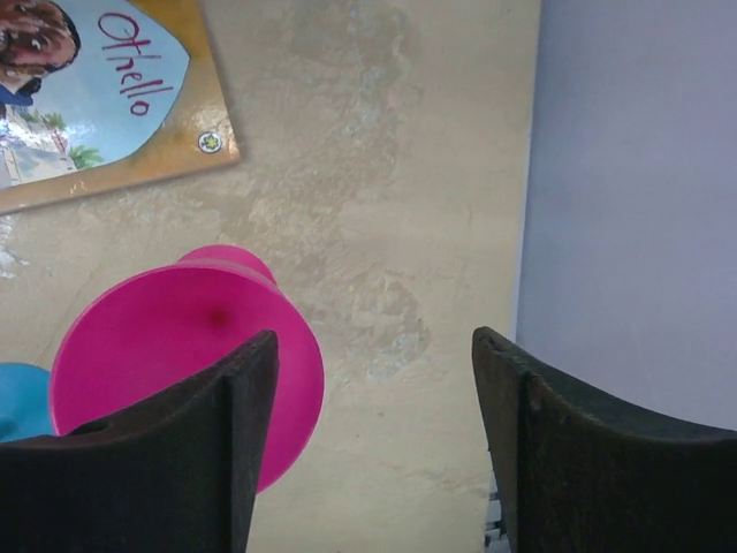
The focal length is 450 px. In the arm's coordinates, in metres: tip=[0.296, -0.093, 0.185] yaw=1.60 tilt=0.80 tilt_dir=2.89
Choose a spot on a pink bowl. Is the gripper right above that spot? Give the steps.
Pink bowl: at (144, 346)
Spot straight below the gripper: (305, 274)
Gap right in the picture ≈ -0.083 m
Gap up in the picture ≈ -0.017 m
Picture right, in the arm's axes = (cos(yaw), sin(yaw)) = (cos(1.60), sin(1.60)) = (-0.029, 1.000)
Picture up, in the arm's axes = (-sin(yaw), cos(yaw)) = (-1.000, -0.029)
Move = gap right × picture right + gap up × picture up = -0.083 × (-0.029, 1.000) + (-0.017) × (-1.000, -0.029) = (0.019, -0.083) m
Target = tip + move = (0.296, -0.093) + (0.019, -0.083) = (0.315, -0.176) m
Length of the move = √(0.019² + (-0.083)²) = 0.085 m
Lined up (within 0.02 m)? 0.085 ≥ 0.02, so no
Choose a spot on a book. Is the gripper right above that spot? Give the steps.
Book: at (113, 104)
Spot straight below the gripper: (305, 274)
Gap right in the picture ≈ -0.111 m
Gap up in the picture ≈ 0.105 m
Picture right, in the arm's axes = (cos(yaw), sin(yaw)) = (cos(1.60), sin(1.60)) = (-0.029, 1.000)
Picture up, in the arm's axes = (-sin(yaw), cos(yaw)) = (-1.000, -0.029)
Move = gap right × picture right + gap up × picture up = -0.111 × (-0.029, 1.000) + 0.105 × (-1.000, -0.029) = (-0.102, -0.114) m
Target = tip + move = (0.296, -0.093) + (-0.102, -0.114) = (0.194, -0.207) m
Length of the move = √((-0.102)² + (-0.114)²) = 0.153 m
Lined up (within 0.02 m)? 0.153 ≥ 0.02, so no
